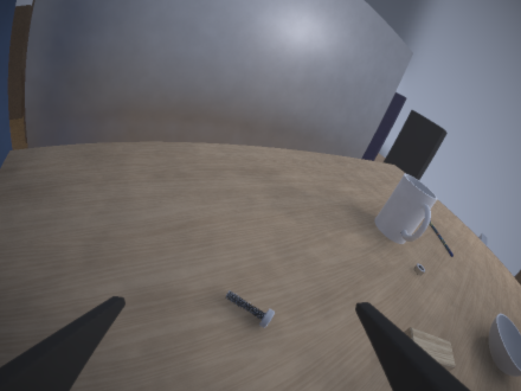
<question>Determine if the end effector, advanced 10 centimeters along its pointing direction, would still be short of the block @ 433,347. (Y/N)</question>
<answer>N</answer>
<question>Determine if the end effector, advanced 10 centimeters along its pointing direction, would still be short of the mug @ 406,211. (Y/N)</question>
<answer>Y</answer>
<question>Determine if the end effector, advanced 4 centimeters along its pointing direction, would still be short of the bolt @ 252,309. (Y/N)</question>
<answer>Y</answer>
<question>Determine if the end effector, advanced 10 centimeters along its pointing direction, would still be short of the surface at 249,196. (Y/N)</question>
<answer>Y</answer>
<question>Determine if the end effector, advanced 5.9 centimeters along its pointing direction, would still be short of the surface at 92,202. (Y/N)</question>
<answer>Y</answer>
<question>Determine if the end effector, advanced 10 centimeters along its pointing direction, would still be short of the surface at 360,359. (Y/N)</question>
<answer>N</answer>
